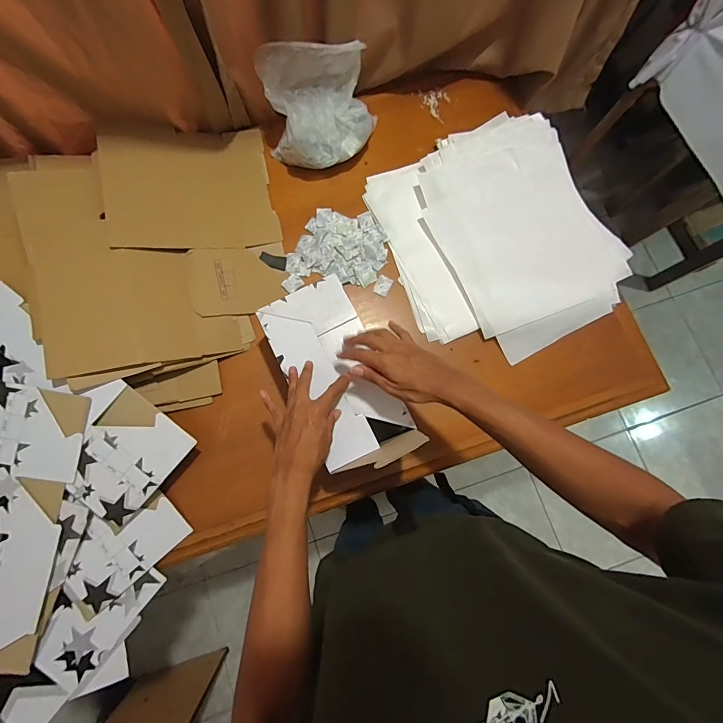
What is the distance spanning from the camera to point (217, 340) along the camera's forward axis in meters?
0.70

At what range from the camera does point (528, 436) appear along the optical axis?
0.46m

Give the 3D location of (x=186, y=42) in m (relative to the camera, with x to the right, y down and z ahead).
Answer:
(-0.271, -0.493, 0.567)

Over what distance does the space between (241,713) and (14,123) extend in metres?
0.93

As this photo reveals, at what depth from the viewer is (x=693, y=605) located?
25.5 cm

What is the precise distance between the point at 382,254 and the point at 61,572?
77.0 cm

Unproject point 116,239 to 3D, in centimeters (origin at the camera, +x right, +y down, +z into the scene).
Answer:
(-44.0, -22.0, 65.6)

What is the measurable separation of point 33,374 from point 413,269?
0.69 meters

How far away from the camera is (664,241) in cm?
157.7

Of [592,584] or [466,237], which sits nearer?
[592,584]

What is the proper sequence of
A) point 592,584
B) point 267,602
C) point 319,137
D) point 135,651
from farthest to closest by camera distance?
point 135,651
point 319,137
point 267,602
point 592,584

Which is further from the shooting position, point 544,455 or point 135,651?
point 135,651

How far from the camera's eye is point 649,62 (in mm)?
880

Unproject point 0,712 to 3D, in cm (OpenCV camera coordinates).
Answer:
(-55.4, 53.6, 56.6)

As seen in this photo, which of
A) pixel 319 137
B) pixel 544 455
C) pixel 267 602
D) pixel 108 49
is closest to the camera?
pixel 267 602

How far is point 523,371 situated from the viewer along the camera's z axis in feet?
2.44

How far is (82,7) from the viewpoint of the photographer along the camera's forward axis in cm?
48.4

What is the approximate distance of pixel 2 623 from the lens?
56.4cm

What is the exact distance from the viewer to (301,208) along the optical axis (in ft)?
2.57

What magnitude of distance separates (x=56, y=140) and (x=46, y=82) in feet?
0.41

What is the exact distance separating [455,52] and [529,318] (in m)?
0.59

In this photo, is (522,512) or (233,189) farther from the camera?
(522,512)

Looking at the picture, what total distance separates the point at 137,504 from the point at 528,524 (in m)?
1.26
